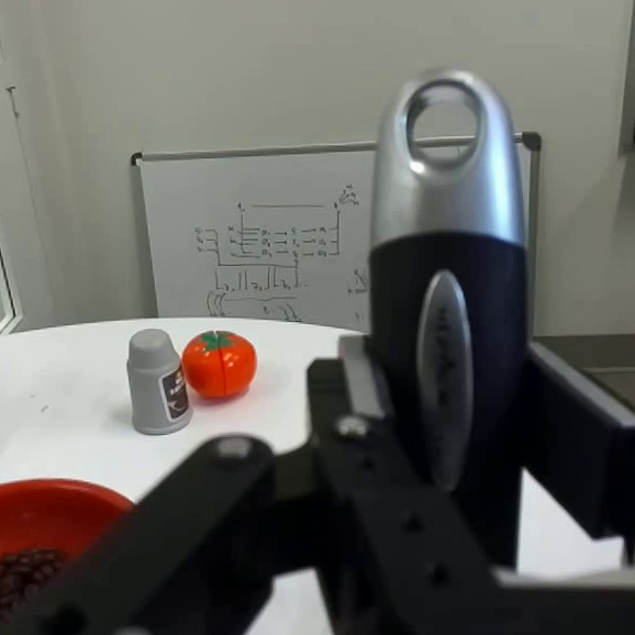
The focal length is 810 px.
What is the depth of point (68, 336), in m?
0.749
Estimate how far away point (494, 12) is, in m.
1.790
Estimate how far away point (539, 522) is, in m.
0.490
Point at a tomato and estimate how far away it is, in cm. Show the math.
Position in the image: (218, 357)
Edges: (219, 331), (219, 398)
Size in pixels = 398 − 331 = 67 px
Physical size ≈ 5.3 cm
Distance = focal length × physical size / size in pixels = 810 × 5.3 / 67 = 64.1 cm
